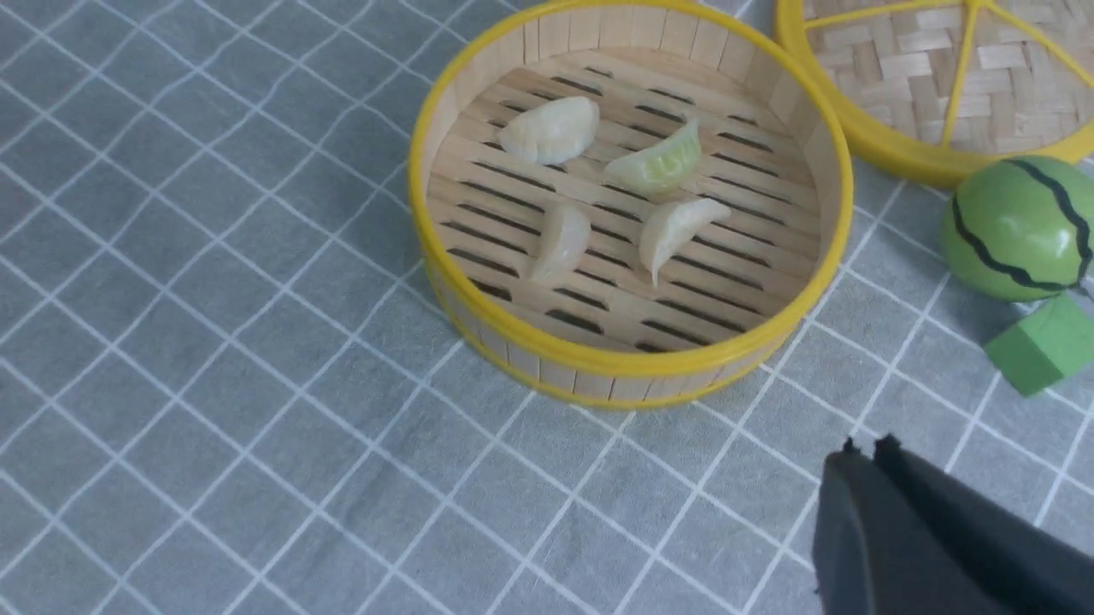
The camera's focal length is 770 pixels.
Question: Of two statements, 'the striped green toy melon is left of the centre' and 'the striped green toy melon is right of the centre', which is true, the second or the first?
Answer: the second

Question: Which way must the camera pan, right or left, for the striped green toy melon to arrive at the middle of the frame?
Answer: right

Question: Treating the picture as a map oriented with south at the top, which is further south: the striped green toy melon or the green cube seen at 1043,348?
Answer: the striped green toy melon

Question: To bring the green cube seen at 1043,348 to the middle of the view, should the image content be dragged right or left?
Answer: left

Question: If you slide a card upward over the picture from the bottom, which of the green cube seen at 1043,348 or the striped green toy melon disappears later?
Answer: the striped green toy melon

